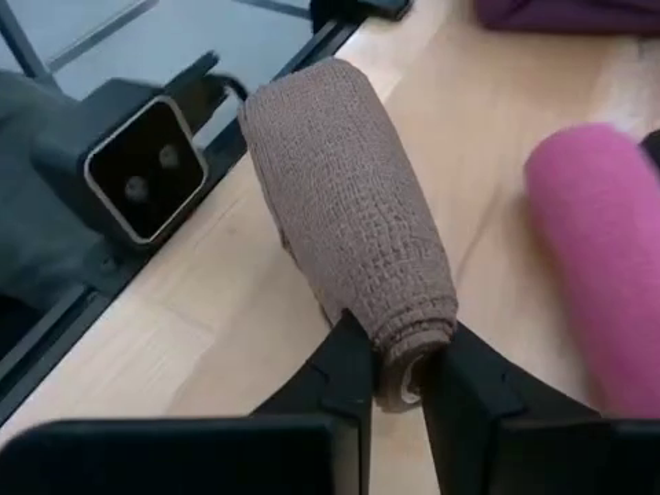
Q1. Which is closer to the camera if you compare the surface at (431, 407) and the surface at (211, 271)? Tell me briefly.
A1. Closer: the surface at (431, 407)

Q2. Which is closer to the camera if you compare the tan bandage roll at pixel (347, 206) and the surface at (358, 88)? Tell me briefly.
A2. Closer: the tan bandage roll at pixel (347, 206)

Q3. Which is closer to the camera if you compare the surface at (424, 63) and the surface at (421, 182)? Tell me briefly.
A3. Closer: the surface at (421, 182)

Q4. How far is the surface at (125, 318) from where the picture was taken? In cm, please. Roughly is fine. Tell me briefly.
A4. Roughly 16 cm from the viewpoint.

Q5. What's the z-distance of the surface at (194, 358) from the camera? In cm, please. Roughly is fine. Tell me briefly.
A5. 15 cm or so.

